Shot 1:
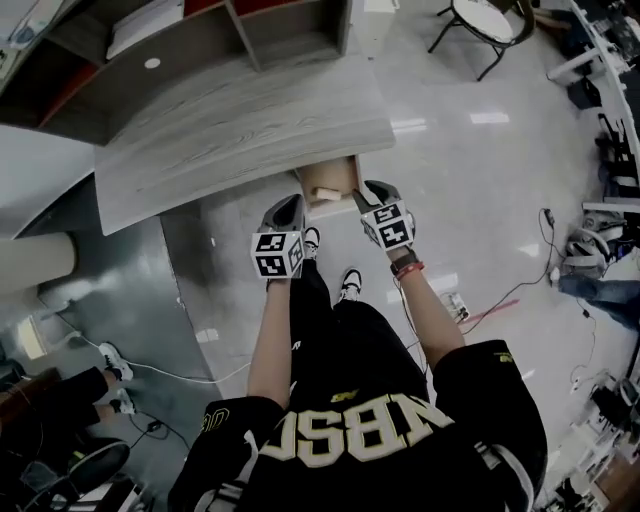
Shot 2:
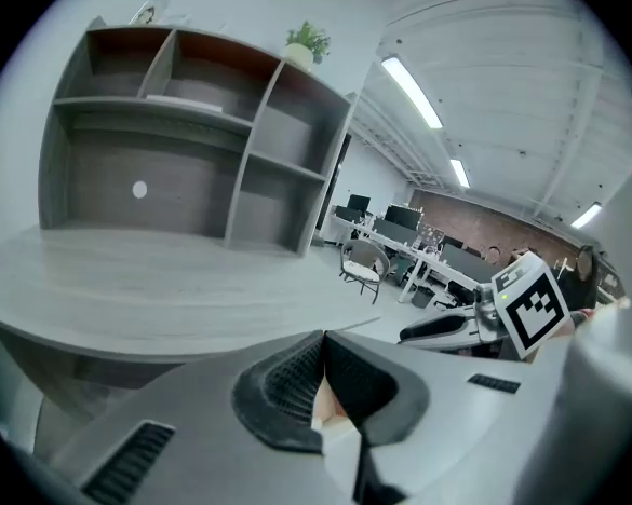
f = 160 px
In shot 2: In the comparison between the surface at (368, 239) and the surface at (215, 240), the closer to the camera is the surface at (215, 240).
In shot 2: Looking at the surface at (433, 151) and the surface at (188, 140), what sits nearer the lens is the surface at (188, 140).
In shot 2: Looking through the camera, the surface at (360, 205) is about 3.05 meters away.
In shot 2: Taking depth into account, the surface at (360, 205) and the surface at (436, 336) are 3.15 meters apart.
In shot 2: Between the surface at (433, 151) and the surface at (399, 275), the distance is 2.68 meters.
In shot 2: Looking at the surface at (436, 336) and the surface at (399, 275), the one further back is the surface at (399, 275).
